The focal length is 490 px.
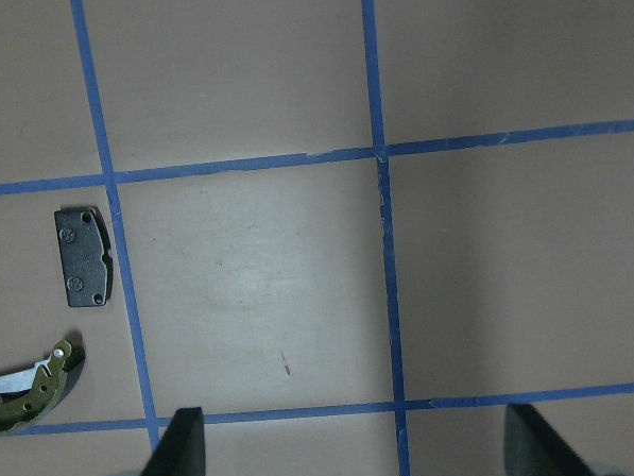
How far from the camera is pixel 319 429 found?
47.6 centimetres

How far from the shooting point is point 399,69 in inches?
16.13

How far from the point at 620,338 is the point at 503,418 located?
12.8 cm

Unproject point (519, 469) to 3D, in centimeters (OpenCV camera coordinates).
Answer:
(5.5, 6.3, 13.4)

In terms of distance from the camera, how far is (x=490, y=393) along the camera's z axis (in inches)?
18.21

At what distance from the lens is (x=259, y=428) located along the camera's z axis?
0.478 meters

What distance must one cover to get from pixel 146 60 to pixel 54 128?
10.2 cm

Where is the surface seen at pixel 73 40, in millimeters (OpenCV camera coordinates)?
(-206, -167, 414)

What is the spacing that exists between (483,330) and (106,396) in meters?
0.364

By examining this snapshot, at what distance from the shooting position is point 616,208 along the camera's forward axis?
0.425 meters

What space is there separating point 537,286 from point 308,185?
22.3cm

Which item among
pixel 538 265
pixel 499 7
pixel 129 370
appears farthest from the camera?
pixel 129 370

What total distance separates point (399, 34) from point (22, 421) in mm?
488

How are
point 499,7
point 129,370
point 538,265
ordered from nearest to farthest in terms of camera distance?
point 499,7 < point 538,265 < point 129,370

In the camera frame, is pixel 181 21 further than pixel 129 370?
No

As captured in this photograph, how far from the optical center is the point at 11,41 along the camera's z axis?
41.6 cm

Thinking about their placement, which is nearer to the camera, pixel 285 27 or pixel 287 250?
pixel 285 27

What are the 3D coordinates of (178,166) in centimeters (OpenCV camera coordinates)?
(-12.1, -6.3, 43.2)

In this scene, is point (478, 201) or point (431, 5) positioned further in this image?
point (478, 201)

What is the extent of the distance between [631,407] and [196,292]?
1.374ft

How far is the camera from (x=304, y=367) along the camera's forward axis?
46.4cm

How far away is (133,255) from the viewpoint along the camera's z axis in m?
0.449

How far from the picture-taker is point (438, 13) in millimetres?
400
